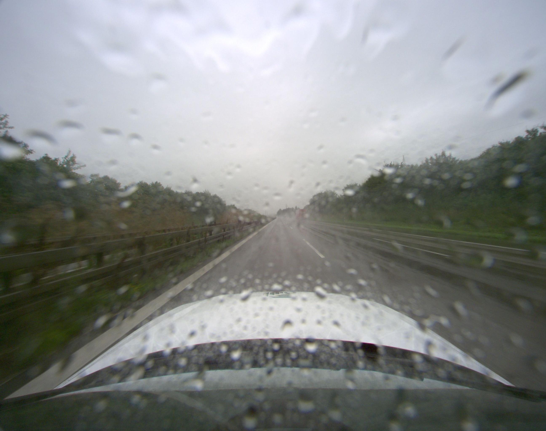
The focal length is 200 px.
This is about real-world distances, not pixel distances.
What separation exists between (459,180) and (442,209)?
11.3 feet

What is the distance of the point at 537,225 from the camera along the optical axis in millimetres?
13476

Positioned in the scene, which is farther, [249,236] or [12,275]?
[249,236]

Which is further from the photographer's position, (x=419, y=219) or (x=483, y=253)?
(x=419, y=219)

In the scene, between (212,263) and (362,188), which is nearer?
(212,263)

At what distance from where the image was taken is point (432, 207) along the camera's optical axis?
81.7ft

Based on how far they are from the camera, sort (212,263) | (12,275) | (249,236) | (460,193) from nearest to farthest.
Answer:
(12,275)
(212,263)
(249,236)
(460,193)

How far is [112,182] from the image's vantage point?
38692 millimetres

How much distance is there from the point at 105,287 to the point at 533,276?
898 centimetres

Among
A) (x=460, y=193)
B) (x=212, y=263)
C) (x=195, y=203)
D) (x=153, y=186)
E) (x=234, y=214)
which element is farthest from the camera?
(x=195, y=203)

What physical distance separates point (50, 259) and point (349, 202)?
5900 cm

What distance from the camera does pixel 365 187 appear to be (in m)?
45.4

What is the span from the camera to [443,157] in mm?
24846

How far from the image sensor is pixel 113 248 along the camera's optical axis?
4.08 meters

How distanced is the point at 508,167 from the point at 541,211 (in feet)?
18.7

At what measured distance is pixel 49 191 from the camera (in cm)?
2556

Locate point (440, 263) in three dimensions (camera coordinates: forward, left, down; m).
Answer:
(6.11, -4.89, 1.46)

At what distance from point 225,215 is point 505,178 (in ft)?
83.3

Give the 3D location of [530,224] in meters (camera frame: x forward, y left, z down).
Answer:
(13.78, -17.10, 0.67)

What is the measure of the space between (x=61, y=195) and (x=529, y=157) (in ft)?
161

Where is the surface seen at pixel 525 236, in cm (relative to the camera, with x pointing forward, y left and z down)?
(1167, -1421, 125)

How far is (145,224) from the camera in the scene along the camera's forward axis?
6.73 metres

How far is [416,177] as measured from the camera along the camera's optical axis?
1081 inches
